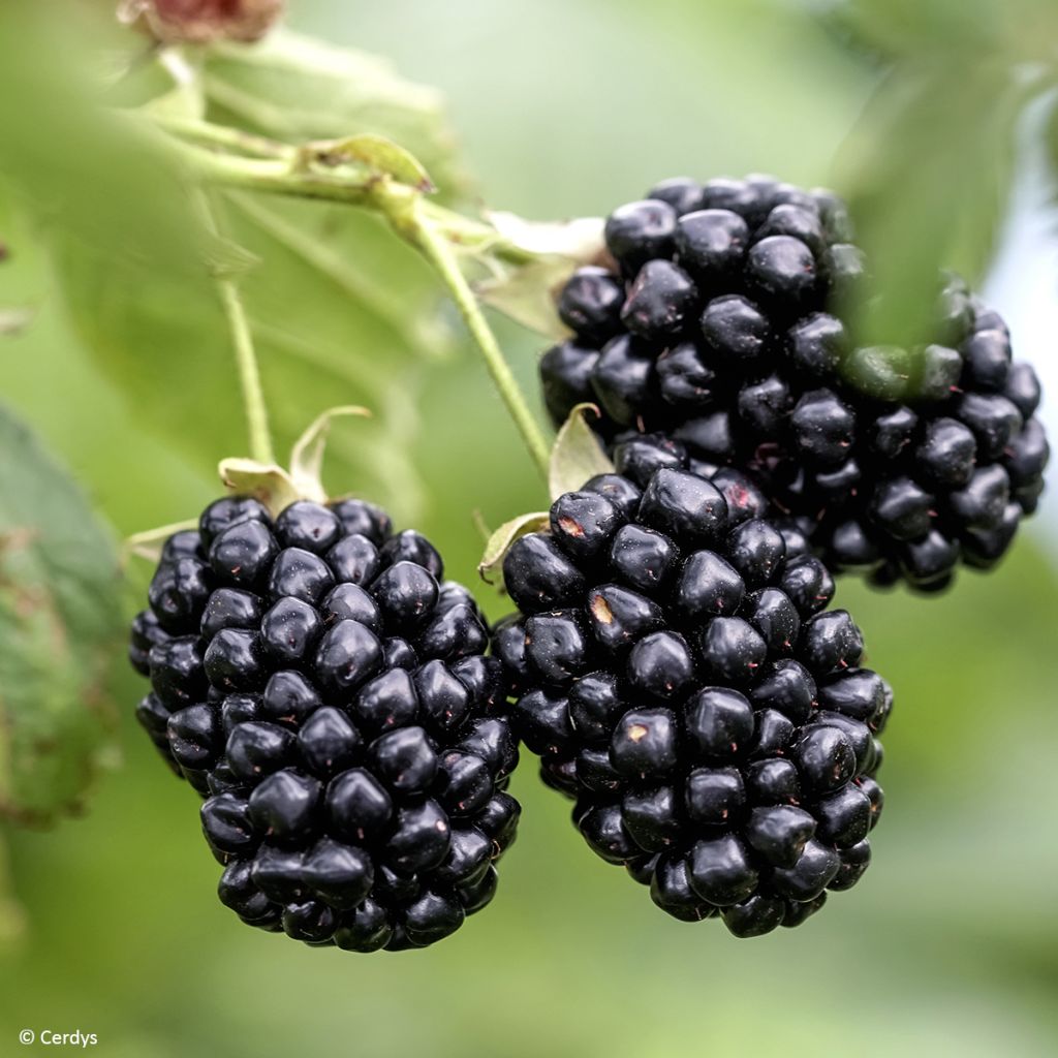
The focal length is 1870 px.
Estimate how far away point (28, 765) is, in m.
0.13
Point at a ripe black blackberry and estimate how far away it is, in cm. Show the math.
Pixel: (802, 380)
Endpoints: (582, 270), (1030, 511)
Size in the image = sqrt((1030 - 582)^2 + (511 - 270)^2) = 509 px
True size ≈ 3.0 cm
Distance = focal length * true size / size in the image = 1870 * 3.0 / 509 = 11.0 cm
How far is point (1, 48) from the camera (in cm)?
7.4
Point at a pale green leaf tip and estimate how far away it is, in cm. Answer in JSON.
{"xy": [577, 454], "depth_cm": 11.2}
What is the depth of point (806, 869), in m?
0.10
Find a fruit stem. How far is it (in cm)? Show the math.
Pixel: (312, 182)
Endpoints: (160, 128), (534, 255)
Size in the image = sqrt((534 - 160)^2 + (255 - 128)^2) = 395 px
True size ≈ 2.4 cm
Distance = focal length * true size / size in the image = 1870 * 2.4 / 395 = 11.4 cm
